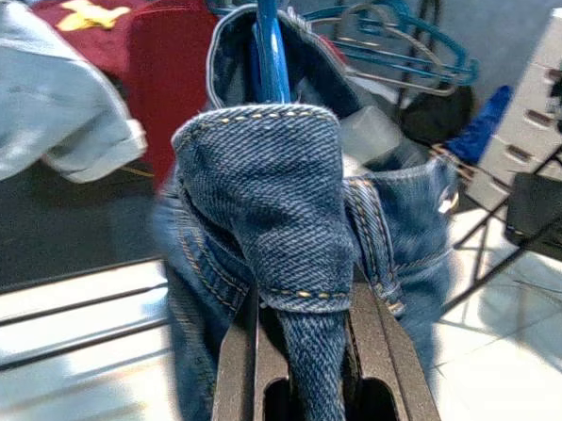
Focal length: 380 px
Q1. How much distance lies between point 124,415 and point 212,186, point to point, in cm?
A1. 86.0

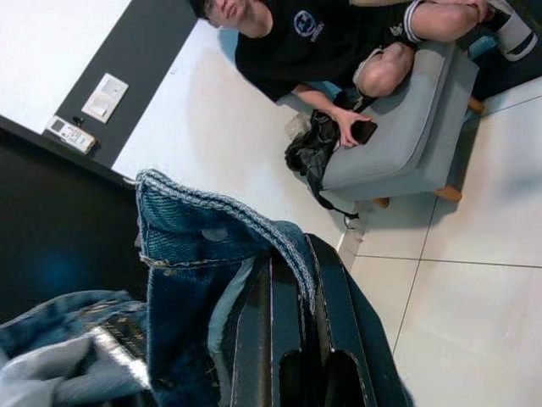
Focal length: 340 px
Q2. How much distance lies between point 293,130 and point 309,15, point to point, in cm?
A2. 36.8

